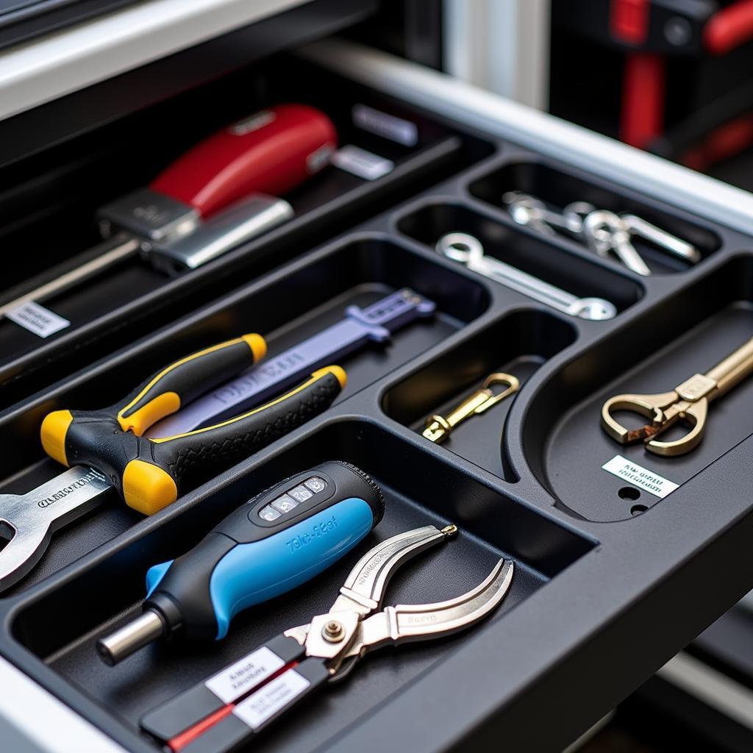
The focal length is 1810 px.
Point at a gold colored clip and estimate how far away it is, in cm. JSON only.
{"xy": [470, 406], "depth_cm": 93.6}
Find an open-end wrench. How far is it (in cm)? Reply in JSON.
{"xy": [520, 279], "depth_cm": 101.7}
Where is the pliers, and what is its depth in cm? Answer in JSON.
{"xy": [190, 448], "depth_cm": 86.3}
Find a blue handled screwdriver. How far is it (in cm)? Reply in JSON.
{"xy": [254, 556], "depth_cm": 80.9}
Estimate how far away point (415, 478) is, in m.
0.88
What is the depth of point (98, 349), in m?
0.95
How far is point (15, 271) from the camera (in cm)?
102.9
